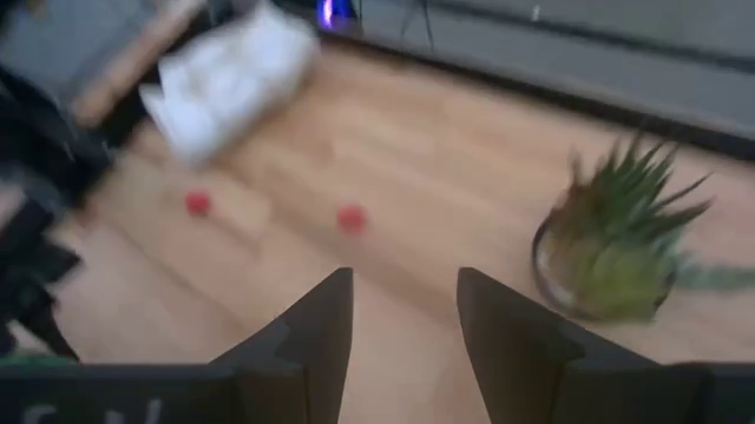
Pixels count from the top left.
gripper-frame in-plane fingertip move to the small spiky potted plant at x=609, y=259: 16.4 cm to the right; 7.6 cm down.
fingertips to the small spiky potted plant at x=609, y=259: 23.9 cm.
